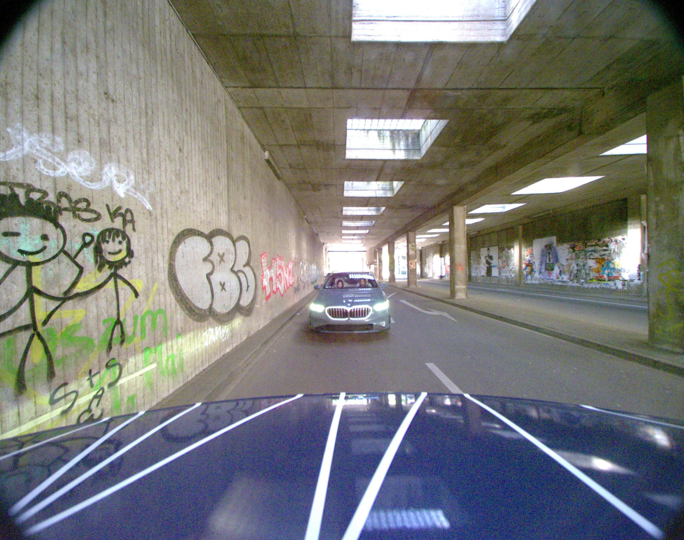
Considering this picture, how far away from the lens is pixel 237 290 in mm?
5013

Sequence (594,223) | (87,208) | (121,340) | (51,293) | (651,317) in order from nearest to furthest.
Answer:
(51,293) < (87,208) < (121,340) < (651,317) < (594,223)

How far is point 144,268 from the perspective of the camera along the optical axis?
2.63 m

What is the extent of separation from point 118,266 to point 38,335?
0.82 m

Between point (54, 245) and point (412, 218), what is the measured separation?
1536 centimetres

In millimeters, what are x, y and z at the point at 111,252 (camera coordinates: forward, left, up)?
(2233, 2153, 189)

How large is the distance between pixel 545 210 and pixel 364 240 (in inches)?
620

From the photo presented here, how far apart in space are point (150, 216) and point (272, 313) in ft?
16.6

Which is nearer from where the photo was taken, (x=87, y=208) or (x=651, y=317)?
(x=87, y=208)

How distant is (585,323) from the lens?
664 cm

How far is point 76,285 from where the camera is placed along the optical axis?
6.29 ft

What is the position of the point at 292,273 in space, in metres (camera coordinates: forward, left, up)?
(10.58, 2.24, -0.05)

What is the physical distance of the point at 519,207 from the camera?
1368cm

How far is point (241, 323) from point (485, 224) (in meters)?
19.5

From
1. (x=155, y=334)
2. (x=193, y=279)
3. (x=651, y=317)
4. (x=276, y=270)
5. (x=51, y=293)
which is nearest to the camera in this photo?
(x=51, y=293)

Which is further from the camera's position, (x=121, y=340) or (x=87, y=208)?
(x=121, y=340)

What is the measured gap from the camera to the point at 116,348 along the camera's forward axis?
2267 mm

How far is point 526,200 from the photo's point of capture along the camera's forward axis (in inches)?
465

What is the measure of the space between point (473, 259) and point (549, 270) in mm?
8990

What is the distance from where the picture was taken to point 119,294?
2320 mm

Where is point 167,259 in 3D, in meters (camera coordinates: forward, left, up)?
(2.95, 2.16, 0.16)

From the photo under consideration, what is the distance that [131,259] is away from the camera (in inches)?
96.9

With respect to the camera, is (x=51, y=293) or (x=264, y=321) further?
(x=264, y=321)
